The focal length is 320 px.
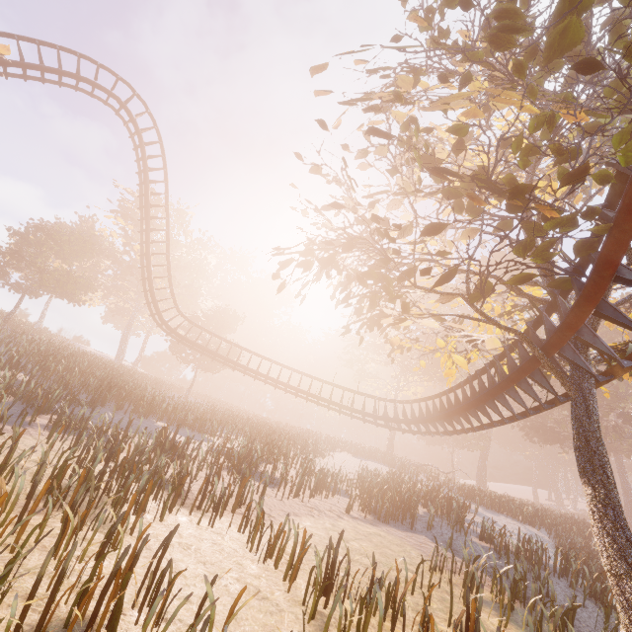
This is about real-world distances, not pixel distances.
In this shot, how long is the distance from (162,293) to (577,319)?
44.0 meters

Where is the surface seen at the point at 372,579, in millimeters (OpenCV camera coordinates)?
(1210, 5608, 6734)

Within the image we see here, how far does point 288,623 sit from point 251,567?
1.60 metres

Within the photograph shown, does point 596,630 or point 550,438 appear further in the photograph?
point 550,438

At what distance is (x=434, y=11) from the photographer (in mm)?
8930

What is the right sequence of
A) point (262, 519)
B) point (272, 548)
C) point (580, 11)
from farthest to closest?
point (262, 519) > point (272, 548) > point (580, 11)

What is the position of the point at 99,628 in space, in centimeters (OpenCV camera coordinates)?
(-276, 398, 402)

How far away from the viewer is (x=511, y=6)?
5332mm

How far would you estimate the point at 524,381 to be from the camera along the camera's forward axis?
10359 millimetres

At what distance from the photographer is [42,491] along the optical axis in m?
5.12

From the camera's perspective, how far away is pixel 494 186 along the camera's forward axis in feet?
19.1

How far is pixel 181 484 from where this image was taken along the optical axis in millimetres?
7410

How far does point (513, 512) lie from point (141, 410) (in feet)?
97.2

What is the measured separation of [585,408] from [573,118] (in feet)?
20.4

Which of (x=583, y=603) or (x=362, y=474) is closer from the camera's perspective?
(x=583, y=603)

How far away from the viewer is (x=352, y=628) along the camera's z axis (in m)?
5.81

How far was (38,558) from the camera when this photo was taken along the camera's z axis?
505 cm

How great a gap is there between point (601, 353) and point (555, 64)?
6452 mm

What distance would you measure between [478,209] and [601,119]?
380 centimetres

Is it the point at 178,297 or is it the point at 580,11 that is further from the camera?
the point at 178,297

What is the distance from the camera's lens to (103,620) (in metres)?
4.04

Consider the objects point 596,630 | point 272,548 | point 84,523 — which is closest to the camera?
point 84,523

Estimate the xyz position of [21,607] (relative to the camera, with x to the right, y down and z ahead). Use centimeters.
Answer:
(-384, 380, 412)
